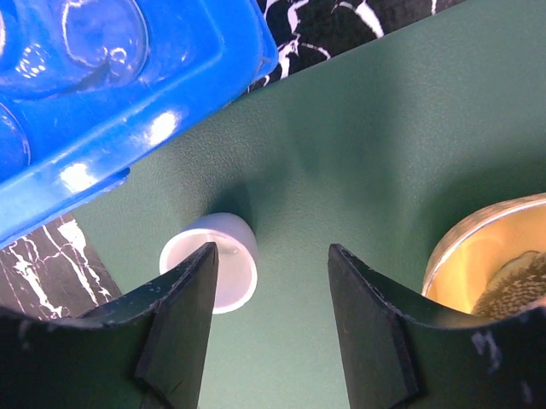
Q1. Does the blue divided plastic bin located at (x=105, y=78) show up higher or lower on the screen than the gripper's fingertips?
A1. In the photo, the blue divided plastic bin located at (x=105, y=78) appears higher than the gripper's fingertips.

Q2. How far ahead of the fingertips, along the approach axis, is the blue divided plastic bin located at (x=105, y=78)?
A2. 2.6 inches from the fingertips.

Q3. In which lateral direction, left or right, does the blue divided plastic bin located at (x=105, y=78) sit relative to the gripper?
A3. Left!

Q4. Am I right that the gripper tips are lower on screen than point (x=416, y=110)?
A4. Yes.

